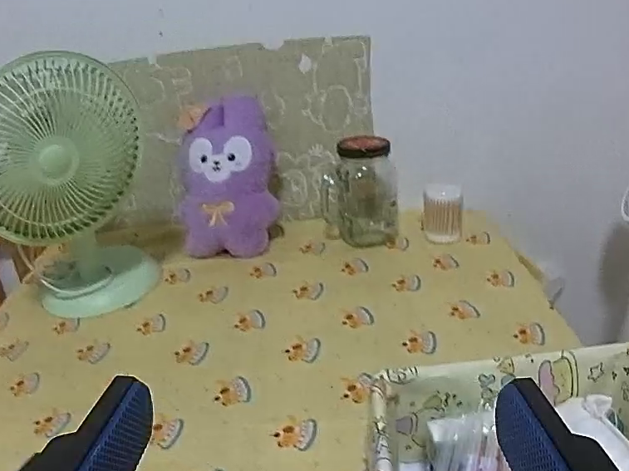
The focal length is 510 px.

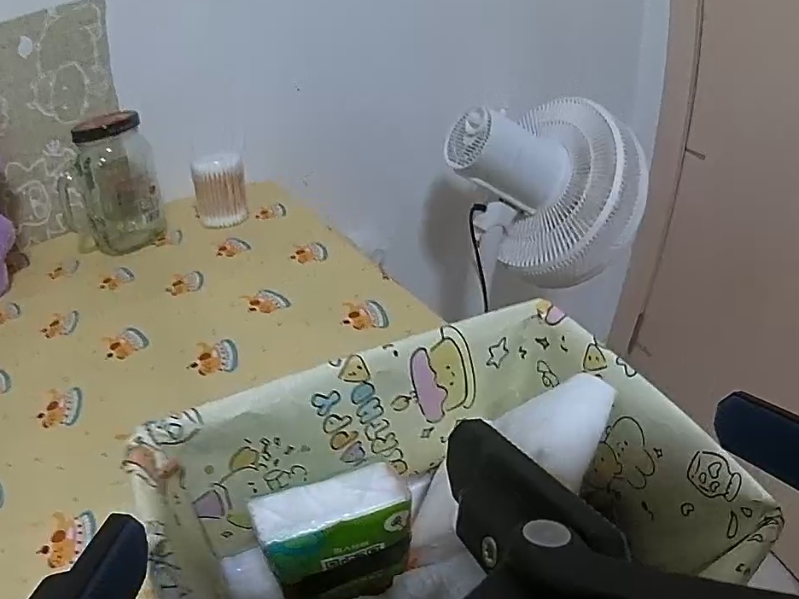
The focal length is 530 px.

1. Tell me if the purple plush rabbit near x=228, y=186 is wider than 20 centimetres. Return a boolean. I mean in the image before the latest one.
False
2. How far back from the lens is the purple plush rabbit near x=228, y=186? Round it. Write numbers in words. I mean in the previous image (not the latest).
Sixty-seven centimetres
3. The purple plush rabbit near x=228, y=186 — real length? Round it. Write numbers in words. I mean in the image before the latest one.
Twenty-two centimetres
